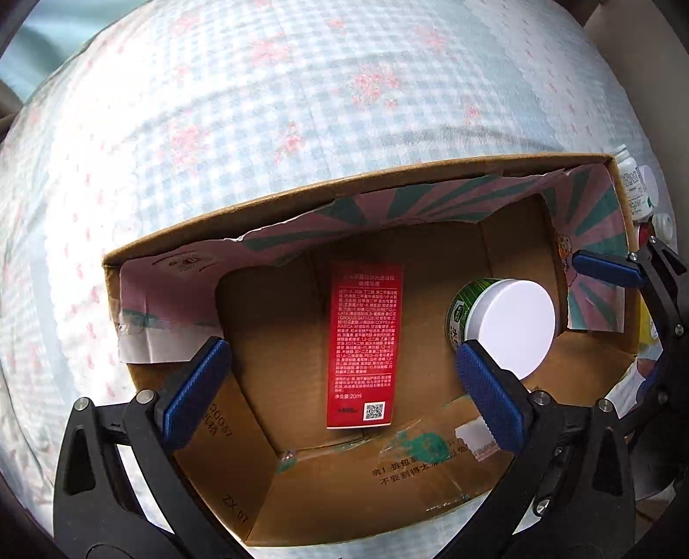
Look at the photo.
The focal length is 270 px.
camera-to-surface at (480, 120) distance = 18.7cm
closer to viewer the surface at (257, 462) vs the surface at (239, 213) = the surface at (239, 213)
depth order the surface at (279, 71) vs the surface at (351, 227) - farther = the surface at (279, 71)
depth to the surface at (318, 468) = 15.3cm
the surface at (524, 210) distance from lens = 19.0cm
